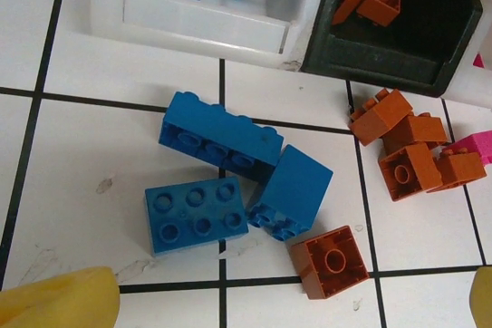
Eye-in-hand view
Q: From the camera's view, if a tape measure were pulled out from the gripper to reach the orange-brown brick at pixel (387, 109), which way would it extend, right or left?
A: right
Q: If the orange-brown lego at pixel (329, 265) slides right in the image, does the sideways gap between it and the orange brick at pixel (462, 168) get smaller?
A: yes
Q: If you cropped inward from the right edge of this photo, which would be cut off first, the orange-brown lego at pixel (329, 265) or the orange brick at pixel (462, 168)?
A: the orange brick
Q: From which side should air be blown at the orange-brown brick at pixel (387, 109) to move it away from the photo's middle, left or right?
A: left
